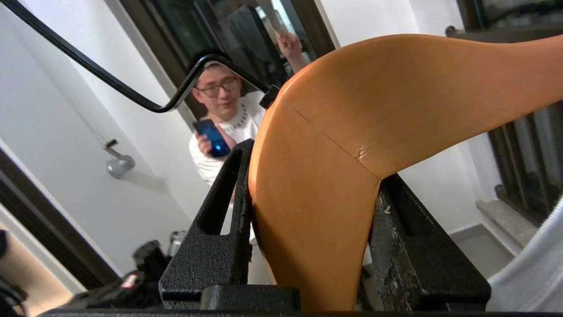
<question>How far is the surface at x=422, y=189 from me, looking through this camera, in centimeters? Just the number.</question>
<answer>152</answer>
<question>What's the straight distance from the surface at x=205, y=16 over to the surface at x=311, y=32, in centimeters? Just the number.</question>
<answer>52</answer>
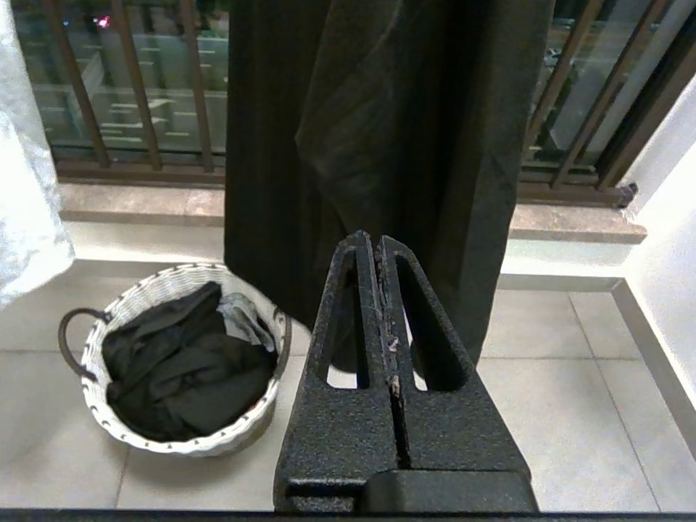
<question>How far is the floor tiles @ x=562, y=405 from me, looking through this camera, in centimeters? Just the number.</question>
<answer>119</answer>
<question>What's the straight distance from the surface at x=628, y=416 over to the dark garment @ x=185, y=366, in centimeters? Just the number.</question>
<answer>106</answer>
